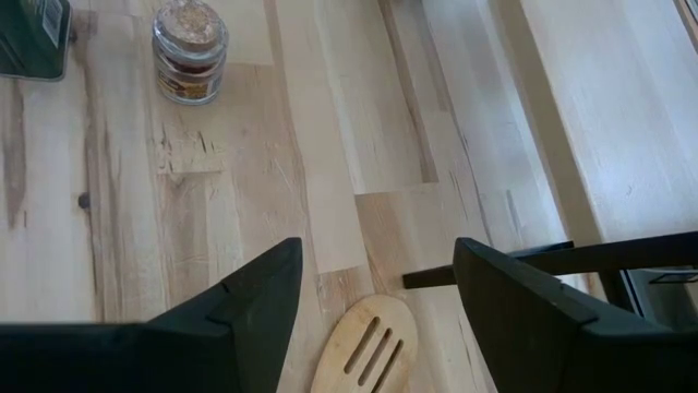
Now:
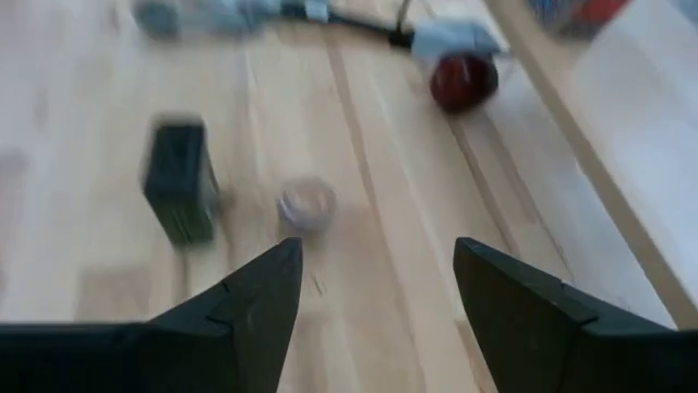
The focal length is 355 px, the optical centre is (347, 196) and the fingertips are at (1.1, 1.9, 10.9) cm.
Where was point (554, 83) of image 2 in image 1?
out of view
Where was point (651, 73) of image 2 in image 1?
out of view
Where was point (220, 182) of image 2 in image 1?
[74, 3]
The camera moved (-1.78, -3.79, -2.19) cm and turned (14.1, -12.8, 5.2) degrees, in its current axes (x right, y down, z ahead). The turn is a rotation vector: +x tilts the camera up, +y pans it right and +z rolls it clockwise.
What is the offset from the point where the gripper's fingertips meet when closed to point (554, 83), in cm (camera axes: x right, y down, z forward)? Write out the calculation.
In image 1: out of view, so can't triangulate
Depth ≈ 21.4 cm
Right of the camera ≈ 12.6 cm
Down from the camera ≈ -6.9 cm
Offset = (right, down, depth) - fingertips = (12.6, -6.9, 21.4) - (1.1, 1.9, 10.9) = (11.5, -8.8, 10.5) cm
Between the fingers? no
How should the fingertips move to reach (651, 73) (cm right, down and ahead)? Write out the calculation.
In image 1: out of view, so can't triangulate
Depth ≈ 24.5 cm
Right of the camera ≈ 21.3 cm
Down from the camera ≈ -8.6 cm
Offset = (right, down, depth) - fingertips = (21.3, -8.6, 24.5) - (1.1, 1.9, 10.9) = (20.2, -10.5, 13.6) cm
Between the fingers? no
